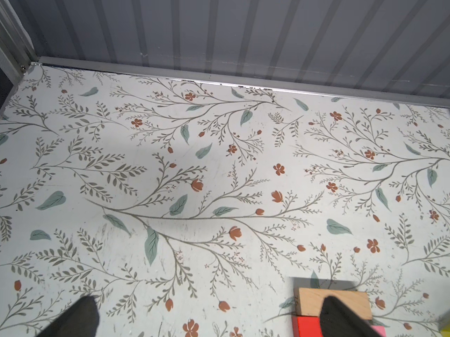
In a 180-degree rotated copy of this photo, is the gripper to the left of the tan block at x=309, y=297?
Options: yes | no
no
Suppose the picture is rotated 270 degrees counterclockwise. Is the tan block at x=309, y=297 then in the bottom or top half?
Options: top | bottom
bottom
